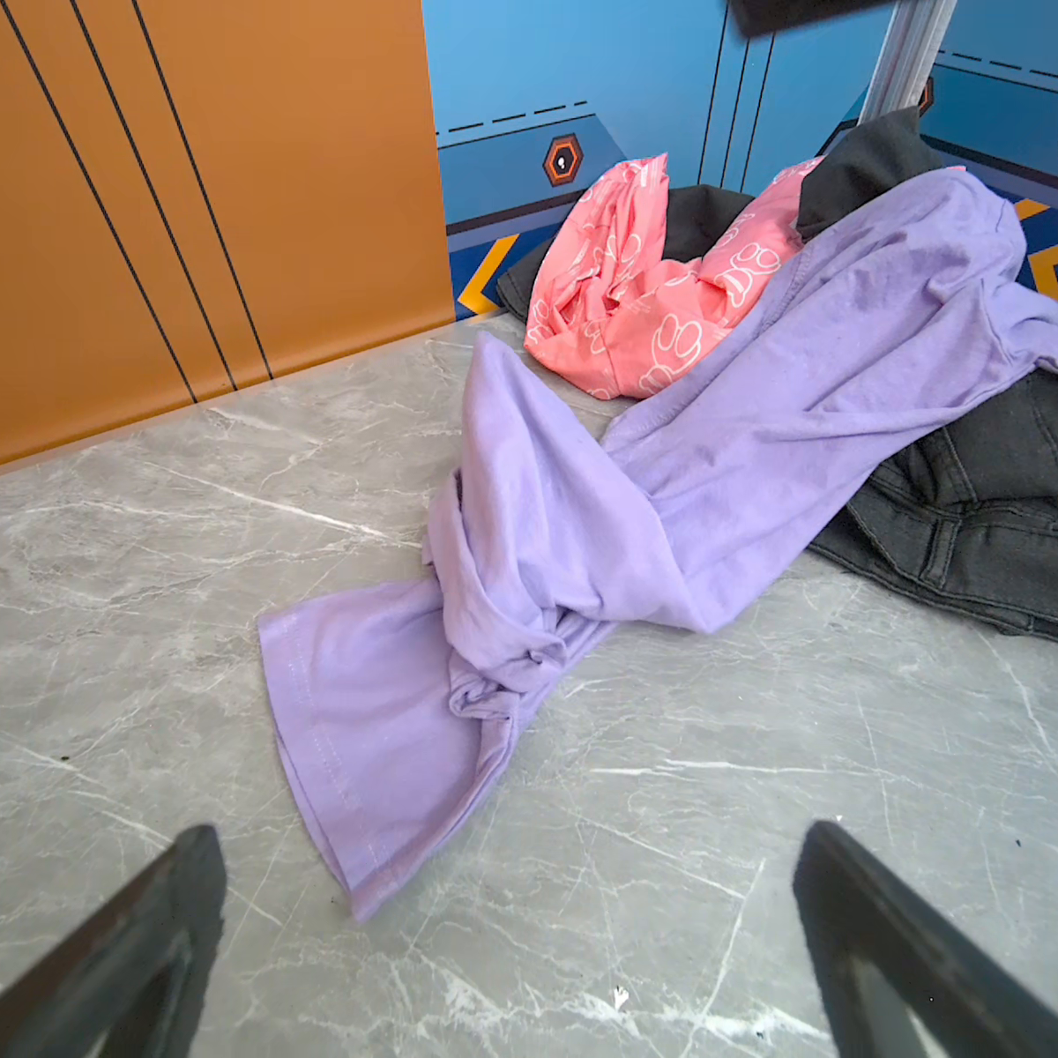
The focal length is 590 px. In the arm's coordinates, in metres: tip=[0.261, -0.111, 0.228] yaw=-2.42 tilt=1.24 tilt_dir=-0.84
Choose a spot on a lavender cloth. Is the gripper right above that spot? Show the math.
Lavender cloth: pixel (655, 523)
Spot straight below the gripper: (529, 1032)
Error right in the picture ≈ 0.074 m
Error up in the picture ≈ 0.200 m
Picture right, in the arm's axes = (cos(yaw), sin(yaw)) = (cos(-2.42), sin(-2.42)) = (-0.751, -0.661)
Picture up, in the arm's axes = (-sin(yaw), cos(yaw)) = (0.661, -0.751)
Move = error right × picture right + error up × picture up = 0.074 × (-0.751, -0.661) + 0.200 × (0.661, -0.751) = (0.077, -0.199) m
New position = tip + move = (0.261, -0.111) + (0.077, -0.199) = (0.338, -0.310) m
Length of the move = √(0.077² + (-0.199)²) = 0.213 m
Lined up (within 0.02 m)? 0.213 ≥ 0.02, so no
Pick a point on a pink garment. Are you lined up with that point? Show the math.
Pink garment: pixel (632, 314)
Spot straight below the gripper: (529, 1032)
Error right in the picture ≈ 0.093 m
Error up in the picture ≈ 0.418 m
Picture right, in the arm's axes = (cos(yaw), sin(yaw)) = (cos(-2.42), sin(-2.42)) = (-0.751, -0.661)
Picture up, in the arm's axes = (-sin(yaw), cos(yaw)) = (0.661, -0.751)
Move = error right × picture right + error up × picture up = 0.093 × (-0.751, -0.661) + 0.418 × (0.661, -0.751) = (0.206, -0.375) m
New position = tip + move = (0.261, -0.111) + (0.206, -0.375) = (0.467, -0.486) m
Length of the move = √(0.206² + (-0.375)²) = 0.428 m
Lined up (within 0.02 m)? 0.428 ≥ 0.02, so no
